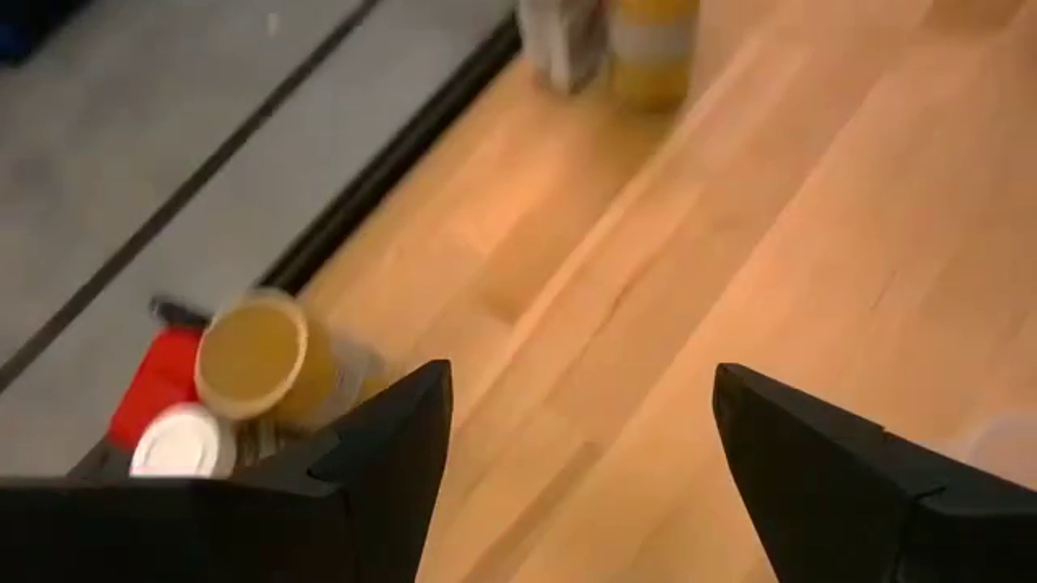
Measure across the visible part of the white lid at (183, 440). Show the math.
True span ~ 4.4 cm
Edges: (140, 440), (234, 440)
Span in pixels = 234 - 140 = 94 px
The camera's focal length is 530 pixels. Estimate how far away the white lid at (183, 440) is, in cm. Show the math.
Depth = focal length * true span / span in pixels = 530 * 4.4 / 94 = 24.8 cm
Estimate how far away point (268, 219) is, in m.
1.514
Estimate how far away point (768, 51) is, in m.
0.386
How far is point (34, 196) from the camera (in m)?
1.727
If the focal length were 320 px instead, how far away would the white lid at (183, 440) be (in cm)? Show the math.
Depth = focal length * true span / span in pixels = 320 * 4.4 / 94 = 15.0 cm
